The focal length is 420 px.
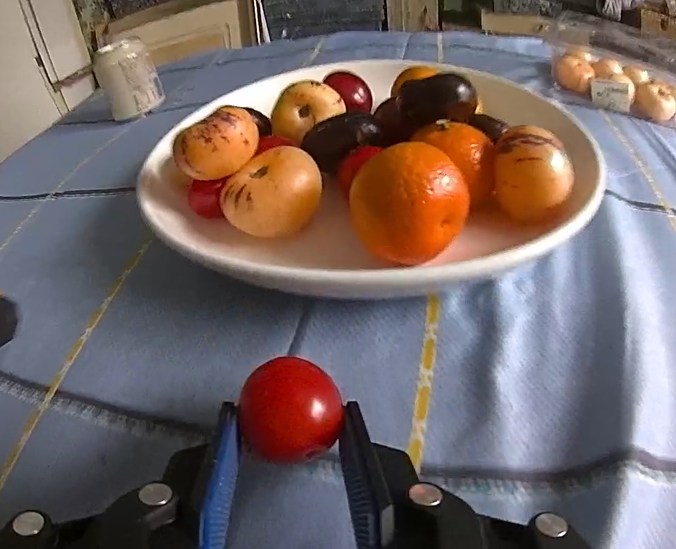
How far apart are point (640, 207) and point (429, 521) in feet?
0.77

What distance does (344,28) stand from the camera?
1.19 m

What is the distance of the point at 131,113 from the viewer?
0.40 meters

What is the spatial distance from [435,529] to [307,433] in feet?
0.15

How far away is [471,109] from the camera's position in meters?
0.19

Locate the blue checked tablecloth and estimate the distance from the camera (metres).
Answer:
[603,381], 0.133 metres

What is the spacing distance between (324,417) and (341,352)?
0.05 m

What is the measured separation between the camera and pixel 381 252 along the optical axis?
16.0cm

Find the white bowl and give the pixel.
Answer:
(185,217)

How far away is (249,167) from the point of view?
18.5 centimetres

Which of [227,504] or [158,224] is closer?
[227,504]

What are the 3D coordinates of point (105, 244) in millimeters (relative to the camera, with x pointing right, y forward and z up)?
(-142, 231, 21)

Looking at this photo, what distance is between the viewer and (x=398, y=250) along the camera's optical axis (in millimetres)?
155

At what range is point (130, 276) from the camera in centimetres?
20.4

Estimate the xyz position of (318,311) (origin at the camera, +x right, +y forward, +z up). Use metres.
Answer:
(-0.008, 0.174, -0.015)

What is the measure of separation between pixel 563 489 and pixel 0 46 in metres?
1.62

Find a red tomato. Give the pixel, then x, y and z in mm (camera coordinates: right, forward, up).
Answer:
(292, 419), at (-11, 103, -37)

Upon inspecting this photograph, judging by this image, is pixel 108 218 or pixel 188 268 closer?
pixel 188 268

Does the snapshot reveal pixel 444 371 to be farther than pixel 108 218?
No

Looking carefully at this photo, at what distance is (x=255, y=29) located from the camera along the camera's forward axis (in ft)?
3.69
